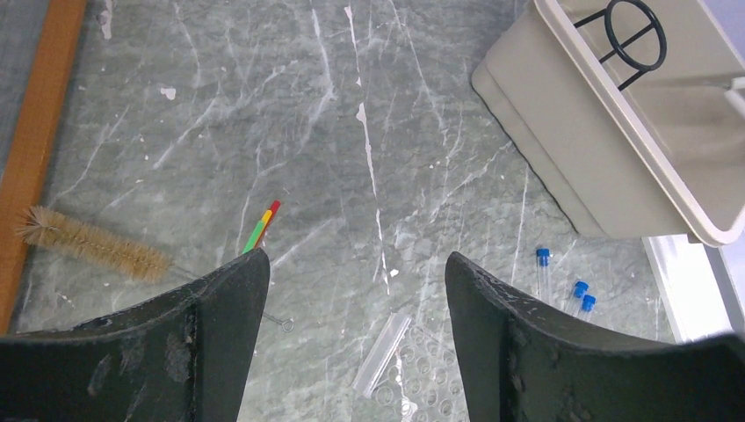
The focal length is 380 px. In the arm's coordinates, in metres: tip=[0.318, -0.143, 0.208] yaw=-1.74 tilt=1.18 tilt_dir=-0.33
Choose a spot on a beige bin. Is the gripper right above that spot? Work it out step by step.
Beige bin: pixel (634, 151)
Where the gripper would land: (283, 288)
Error right in the image ≈ 0.274 m
Error up in the image ≈ 0.117 m
Image right, in the arm's axes = (cos(yaw), sin(yaw)) = (cos(-1.74), sin(-1.74)) = (-0.168, -0.986)
Image up, in the arm's axes = (-sin(yaw), cos(yaw)) = (0.986, -0.168)
Move = error right × image right + error up × image up = 0.274 × (-0.168, -0.986) + 0.117 × (0.986, -0.168) = (0.069, -0.290) m
Target = tip + move = (0.318, -0.143) + (0.069, -0.290) = (0.387, -0.433) m
Length of the move = √(0.069² + (-0.290)²) = 0.298 m
Lined up (within 0.02 m)? 0.298 ≥ 0.02, so no
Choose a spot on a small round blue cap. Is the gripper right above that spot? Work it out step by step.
Small round blue cap: pixel (581, 286)
Where the gripper would land: (283, 288)
Error right in the image ≈ 0.337 m
Error up in the image ≈ 0.013 m
Image right, in the arm's axes = (cos(yaw), sin(yaw)) = (cos(-1.74), sin(-1.74)) = (-0.168, -0.986)
Image up, in the arm's axes = (-sin(yaw), cos(yaw)) = (0.986, -0.168)
Move = error right × image right + error up × image up = 0.337 × (-0.168, -0.986) + 0.013 × (0.986, -0.168) = (-0.044, -0.334) m
Target = tip + move = (0.318, -0.143) + (-0.044, -0.334) = (0.274, -0.477) m
Length of the move = √((-0.044)² + (-0.334)²) = 0.337 m
Lined up (within 0.02 m)? 0.337 ≥ 0.02, so no
